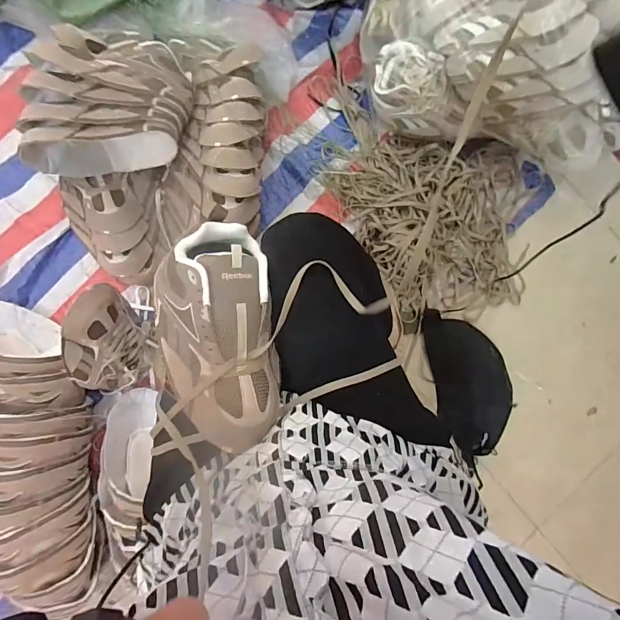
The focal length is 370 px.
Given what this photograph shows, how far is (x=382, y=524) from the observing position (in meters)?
0.24

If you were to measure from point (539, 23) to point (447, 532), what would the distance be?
753mm

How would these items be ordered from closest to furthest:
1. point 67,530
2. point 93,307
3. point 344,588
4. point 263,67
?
point 344,588 < point 93,307 < point 67,530 < point 263,67

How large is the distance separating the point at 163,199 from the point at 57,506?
22.49 inches

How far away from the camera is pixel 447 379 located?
802 millimetres

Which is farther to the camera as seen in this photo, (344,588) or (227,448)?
(227,448)

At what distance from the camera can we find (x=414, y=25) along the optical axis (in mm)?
728

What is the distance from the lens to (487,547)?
204 mm

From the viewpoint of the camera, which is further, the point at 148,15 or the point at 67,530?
the point at 148,15

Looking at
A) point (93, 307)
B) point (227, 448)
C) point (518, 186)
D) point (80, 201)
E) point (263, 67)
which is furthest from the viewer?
point (518, 186)

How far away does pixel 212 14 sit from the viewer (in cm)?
75.7

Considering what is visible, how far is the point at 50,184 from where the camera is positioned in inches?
30.41

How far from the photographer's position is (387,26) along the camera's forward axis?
0.74m

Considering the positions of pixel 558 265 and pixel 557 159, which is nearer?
pixel 557 159

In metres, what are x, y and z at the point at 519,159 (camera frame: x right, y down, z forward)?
(0.490, -0.351, 0.871)

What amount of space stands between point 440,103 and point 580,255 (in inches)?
17.32

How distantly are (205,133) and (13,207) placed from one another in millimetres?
441

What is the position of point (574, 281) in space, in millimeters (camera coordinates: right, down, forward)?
(582, -63, 820)

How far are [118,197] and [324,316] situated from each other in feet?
1.63

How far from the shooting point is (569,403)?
0.85 meters

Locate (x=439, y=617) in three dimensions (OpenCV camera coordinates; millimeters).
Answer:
(59, 140, 170)

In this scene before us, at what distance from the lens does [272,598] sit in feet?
0.70

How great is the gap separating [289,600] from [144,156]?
0.75 m
